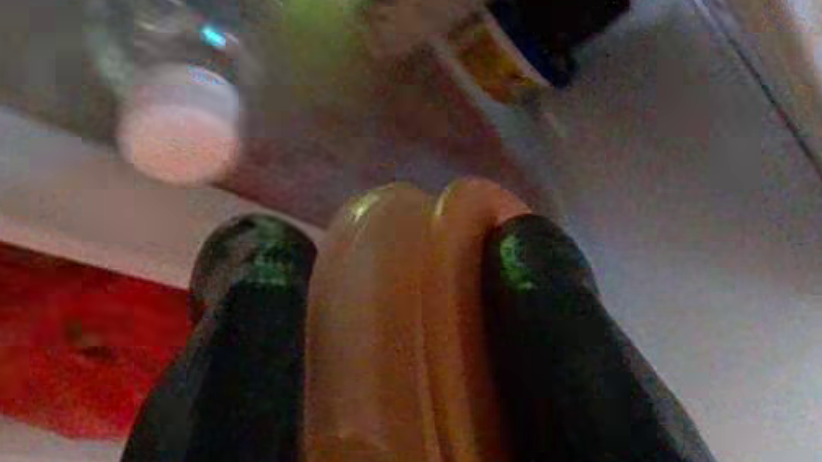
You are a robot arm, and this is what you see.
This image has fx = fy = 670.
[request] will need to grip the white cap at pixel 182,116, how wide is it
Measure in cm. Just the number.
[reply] 2.9
